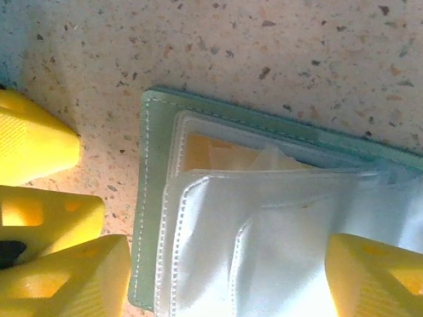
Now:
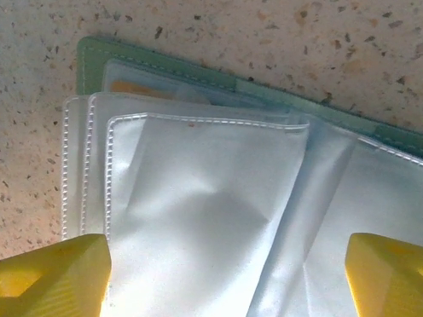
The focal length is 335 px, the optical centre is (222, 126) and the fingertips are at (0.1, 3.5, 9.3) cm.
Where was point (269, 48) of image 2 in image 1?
[398, 104]
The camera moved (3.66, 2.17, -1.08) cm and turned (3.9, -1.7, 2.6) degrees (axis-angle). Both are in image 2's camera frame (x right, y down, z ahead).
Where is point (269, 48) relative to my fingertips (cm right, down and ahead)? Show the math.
In image 1: (398, 104)
Lens distortion: small
With the camera's turn undone = (398, 104) rotated by (-3.9, 1.7, -2.6) degrees = (410, 118)
Parallax in x = 410 - 269 = 141 px
Pixels from centre = 410 - 222 = 188 px
Depth = (focal length · move right - pixels from centre · move ahead) / parallax = (335 · 3.66 - 188 · (-1.08)) / 141 = (1226.1 - (-203.04)) / 141 = 1429.14 / 141 = 10.1 cm
Right of the camera = (x - centre x) · depth / focal length = (269 - 222) · 10.1 / 335 = 1.4 cm
Down from the camera = (y - centre y) · depth / focal length = (48 - 126) · 10.1 / 335 = -2.4 cm
Offset = (right, down, depth) - fingertips = (1.4, -2.4, 10.1) - (0.1, 3.5, 9.3) = (1.3, -5.9, 0.8) cm
Would the fingertips close on that exact spot? no
